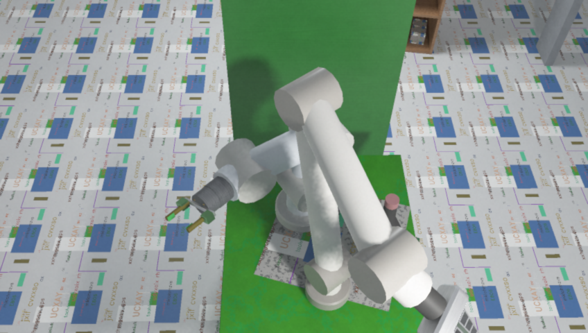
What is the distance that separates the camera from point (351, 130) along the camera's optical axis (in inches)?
76.96

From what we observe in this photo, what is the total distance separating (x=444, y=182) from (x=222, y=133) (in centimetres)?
102.9

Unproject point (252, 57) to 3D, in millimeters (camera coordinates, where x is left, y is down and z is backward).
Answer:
(122, -316, -1704)

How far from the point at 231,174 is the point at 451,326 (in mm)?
634

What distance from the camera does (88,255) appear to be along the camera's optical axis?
230.7 centimetres

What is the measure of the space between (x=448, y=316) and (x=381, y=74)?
0.984 meters

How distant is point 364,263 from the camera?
86.3 cm

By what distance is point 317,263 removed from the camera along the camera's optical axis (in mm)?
1312

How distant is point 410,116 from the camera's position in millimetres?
2822

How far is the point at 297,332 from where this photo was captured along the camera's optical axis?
1.365 metres

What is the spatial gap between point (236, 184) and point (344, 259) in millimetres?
303

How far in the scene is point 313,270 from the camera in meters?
1.315

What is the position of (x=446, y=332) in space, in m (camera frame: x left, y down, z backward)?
(-0.239, 0.261, -0.920)

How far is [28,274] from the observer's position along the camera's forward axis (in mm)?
2250

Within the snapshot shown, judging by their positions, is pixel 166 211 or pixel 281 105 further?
pixel 166 211

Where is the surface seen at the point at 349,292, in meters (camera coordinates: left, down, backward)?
(-0.135, 0.304, -1.413)

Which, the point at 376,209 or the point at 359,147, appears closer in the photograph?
the point at 376,209

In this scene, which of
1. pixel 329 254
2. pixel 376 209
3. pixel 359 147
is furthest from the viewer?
pixel 359 147

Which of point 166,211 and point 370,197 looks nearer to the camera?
point 370,197

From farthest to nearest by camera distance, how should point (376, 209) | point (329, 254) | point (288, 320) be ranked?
point (288, 320)
point (329, 254)
point (376, 209)

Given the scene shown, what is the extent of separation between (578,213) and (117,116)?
2.116 m

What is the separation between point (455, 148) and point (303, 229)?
4.601 feet

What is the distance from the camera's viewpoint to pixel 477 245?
2.371 meters
